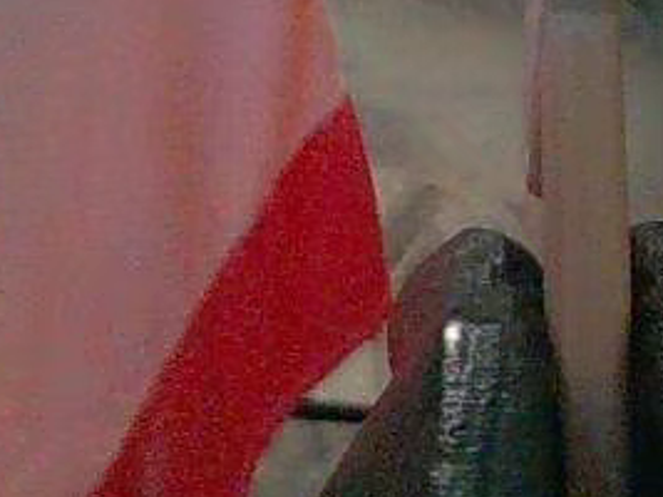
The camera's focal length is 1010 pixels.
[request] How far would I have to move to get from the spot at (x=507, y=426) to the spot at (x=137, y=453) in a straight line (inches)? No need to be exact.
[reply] It comes to 10 inches.
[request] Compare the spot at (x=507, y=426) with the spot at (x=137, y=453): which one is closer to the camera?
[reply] The spot at (x=507, y=426) is nearer.
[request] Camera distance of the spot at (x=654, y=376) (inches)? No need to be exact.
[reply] About 3 inches from the camera.
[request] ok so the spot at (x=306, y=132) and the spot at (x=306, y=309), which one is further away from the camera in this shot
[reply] That's the spot at (x=306, y=309).
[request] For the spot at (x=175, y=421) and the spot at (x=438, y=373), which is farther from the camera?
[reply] It's the spot at (x=175, y=421).
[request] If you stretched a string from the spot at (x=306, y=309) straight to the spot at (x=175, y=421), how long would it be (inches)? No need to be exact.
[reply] That's roughly 2 inches.
